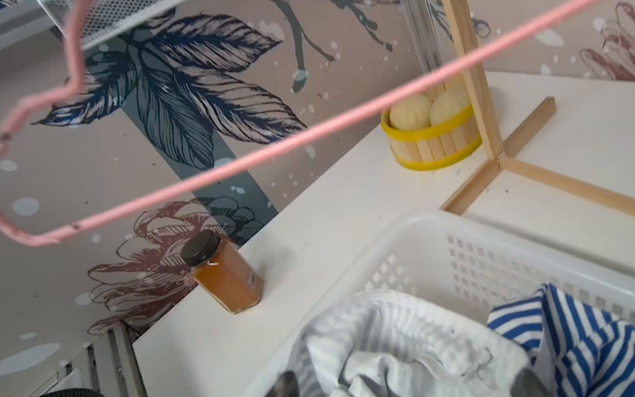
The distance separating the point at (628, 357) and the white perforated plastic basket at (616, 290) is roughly four centimetres.
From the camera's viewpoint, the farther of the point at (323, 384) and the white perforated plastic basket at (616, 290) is the point at (323, 384).
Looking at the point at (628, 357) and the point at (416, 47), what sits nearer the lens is the point at (628, 357).
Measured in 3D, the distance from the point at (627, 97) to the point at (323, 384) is fifty-two centimetres.
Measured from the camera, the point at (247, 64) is sixty-four centimetres away.
